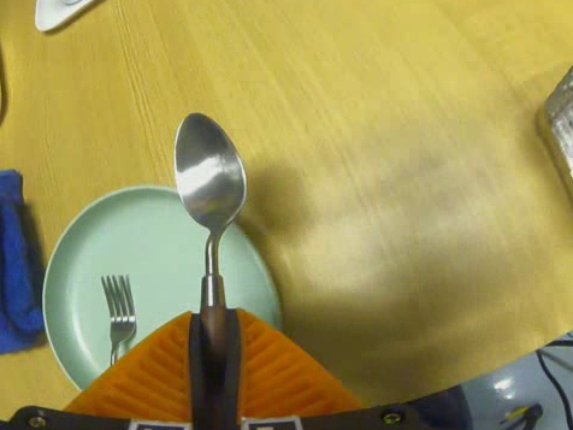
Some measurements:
(1) Compute the depth of the point at (123, 36) in camera coordinates. (Unit: inches)
Solution: Approximately 13.4in
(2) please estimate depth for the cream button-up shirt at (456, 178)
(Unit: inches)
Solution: I can't find the cream button-up shirt in this picture.
(3) Locate a fork and estimate the distance from the camera (inches).
Solution: (119, 312), 10.6in
(4) Is the pale green plate at (111, 245) more distant from the camera than 20in?
Solution: No
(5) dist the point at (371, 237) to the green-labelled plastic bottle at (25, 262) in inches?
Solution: I don't see a green-labelled plastic bottle.
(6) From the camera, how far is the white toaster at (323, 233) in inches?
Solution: I can't tell, because I don't see any white toaster.
(7) Is it more than 4.6in from the camera to the wooden table at (400, 28)?
Solution: Yes
